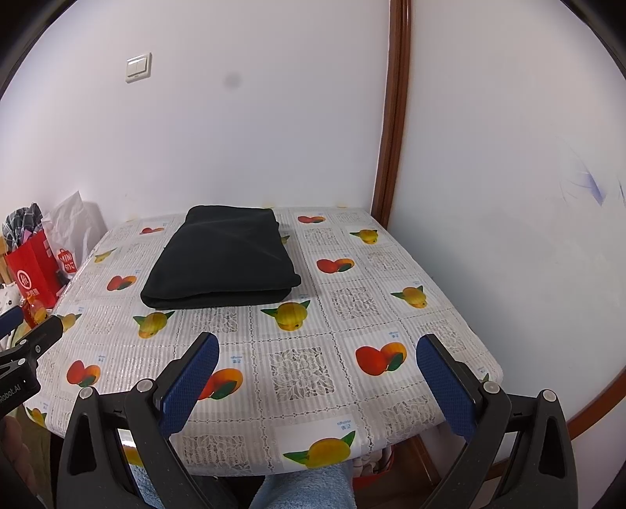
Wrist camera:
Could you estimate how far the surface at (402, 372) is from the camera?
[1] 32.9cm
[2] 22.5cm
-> [1]
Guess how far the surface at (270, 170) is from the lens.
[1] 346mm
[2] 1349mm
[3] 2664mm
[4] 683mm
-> [4]
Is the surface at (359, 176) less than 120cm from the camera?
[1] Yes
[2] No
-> [1]
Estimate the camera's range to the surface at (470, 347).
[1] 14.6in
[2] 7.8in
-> [1]
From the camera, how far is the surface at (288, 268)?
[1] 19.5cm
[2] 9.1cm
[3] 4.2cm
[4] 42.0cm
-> [4]
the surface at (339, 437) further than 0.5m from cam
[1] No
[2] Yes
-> [1]
